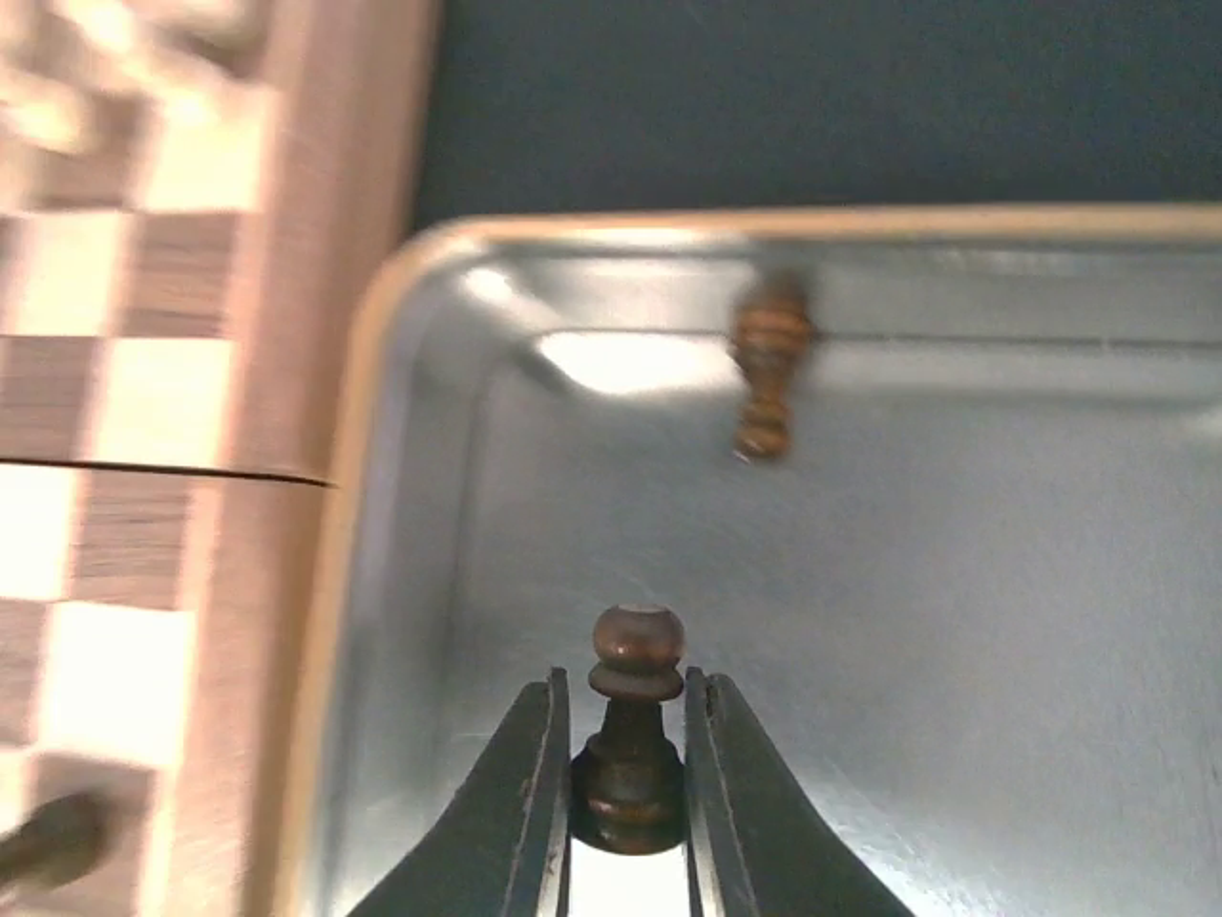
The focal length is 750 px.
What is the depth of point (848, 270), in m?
0.12
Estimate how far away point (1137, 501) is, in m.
0.14
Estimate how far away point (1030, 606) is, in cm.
13.7
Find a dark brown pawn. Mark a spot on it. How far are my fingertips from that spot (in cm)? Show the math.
Where the fingertips would meet: at (624, 721), depth ≈ 9.6 cm
Dark brown pawn: at (625, 772), depth ≈ 8.1 cm
Ahead = object depth - fingertip depth = 8.1 - 9.6 = -1.5 cm
Right of the fingertips ≈ 0.0 cm
Down from the fingertips ≈ 0.1 cm
Straight-line distance = √(ahead² + right² + down²) = √((-1.5)² + 0.0² + 0.1²) = 1.5 cm
